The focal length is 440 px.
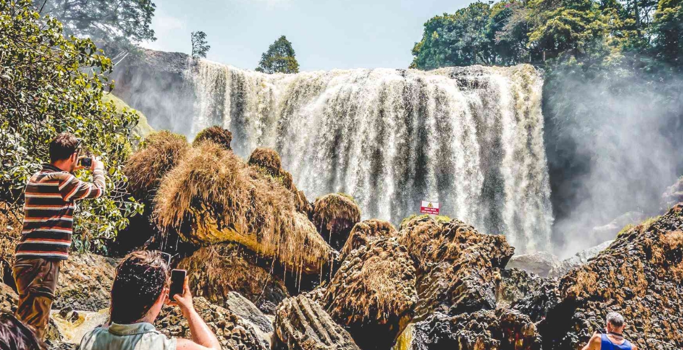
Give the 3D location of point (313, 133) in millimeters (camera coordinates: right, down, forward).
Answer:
(-1223, -1837, 19312)

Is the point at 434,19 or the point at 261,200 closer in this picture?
the point at 261,200

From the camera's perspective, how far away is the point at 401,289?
5039mm

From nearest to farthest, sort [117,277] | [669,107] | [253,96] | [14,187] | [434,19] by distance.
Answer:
[117,277]
[14,187]
[669,107]
[253,96]
[434,19]

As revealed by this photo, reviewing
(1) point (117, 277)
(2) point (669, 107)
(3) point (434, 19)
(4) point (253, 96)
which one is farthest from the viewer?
(3) point (434, 19)

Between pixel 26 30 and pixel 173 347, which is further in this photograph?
pixel 26 30

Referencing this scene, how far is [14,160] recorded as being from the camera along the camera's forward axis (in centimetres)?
399

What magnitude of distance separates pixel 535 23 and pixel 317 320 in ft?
91.9

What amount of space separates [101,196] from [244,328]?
2.20 m

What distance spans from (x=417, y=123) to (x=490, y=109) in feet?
11.1

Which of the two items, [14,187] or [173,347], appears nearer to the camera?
[173,347]

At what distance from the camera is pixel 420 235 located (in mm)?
6398

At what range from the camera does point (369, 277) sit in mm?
5145

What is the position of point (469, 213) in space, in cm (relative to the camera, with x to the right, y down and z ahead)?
(531, 160, 1812)

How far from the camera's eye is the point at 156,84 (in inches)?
895

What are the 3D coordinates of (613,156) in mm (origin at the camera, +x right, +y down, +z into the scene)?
(11667, -807, 18724)

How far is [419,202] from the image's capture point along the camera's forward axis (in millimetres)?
18934

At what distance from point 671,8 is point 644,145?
557 cm

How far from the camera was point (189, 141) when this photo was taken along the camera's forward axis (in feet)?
69.8

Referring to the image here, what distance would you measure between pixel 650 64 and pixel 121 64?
80.3 ft

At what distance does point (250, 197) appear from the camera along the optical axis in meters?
5.89

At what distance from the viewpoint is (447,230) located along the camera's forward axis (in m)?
6.27

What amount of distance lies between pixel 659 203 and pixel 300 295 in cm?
1769
